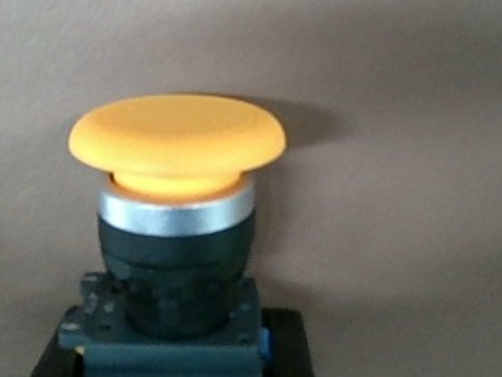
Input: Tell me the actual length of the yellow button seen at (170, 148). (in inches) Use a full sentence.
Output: The longest measurement of the yellow button seen at (170, 148) is around 1.5 in.
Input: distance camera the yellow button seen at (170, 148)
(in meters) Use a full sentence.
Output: In this image, the depth of the yellow button seen at (170, 148) is roughly 0.120 m.
